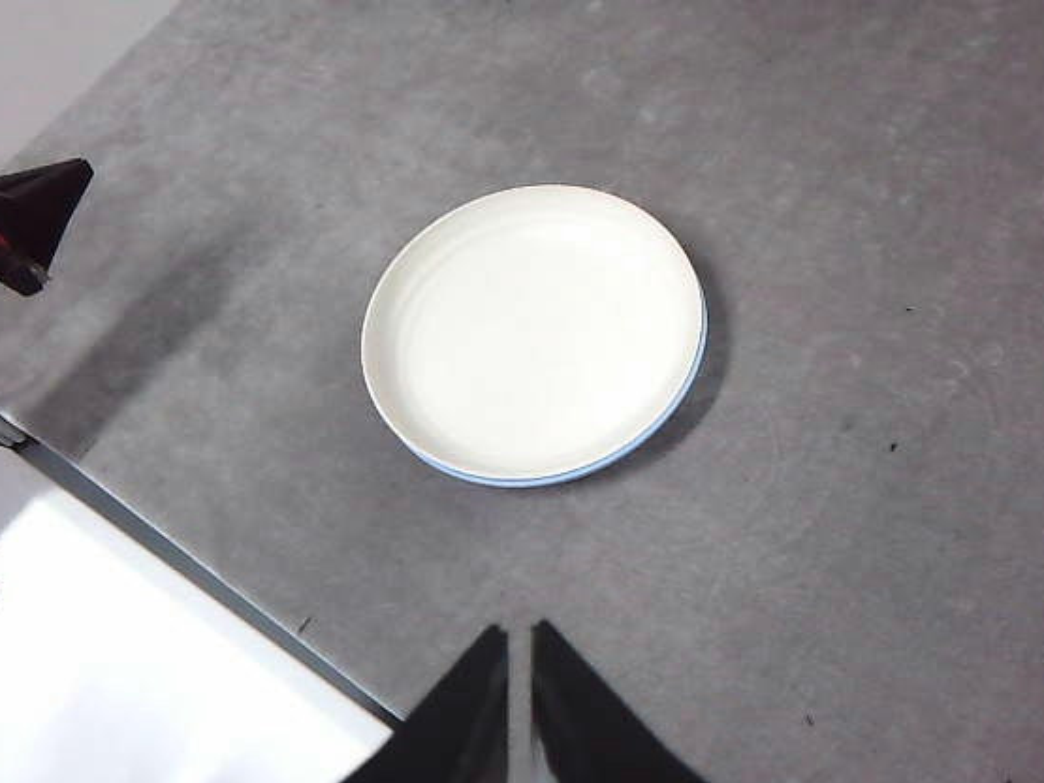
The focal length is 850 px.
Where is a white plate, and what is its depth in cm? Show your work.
Pixel: (535, 324)
Endpoints: (379, 413), (687, 259)
Size in pixels = sqrt((687 - 379)^2 + (413 - 259)^2) = 344 px
Real size ≈ 20.0 cm
Distance from the camera = focal length * real size / size in pixels = 850 * 20.0 / 344 = 49.4 cm
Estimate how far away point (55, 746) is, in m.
0.47
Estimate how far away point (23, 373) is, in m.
0.62
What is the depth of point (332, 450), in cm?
52.4
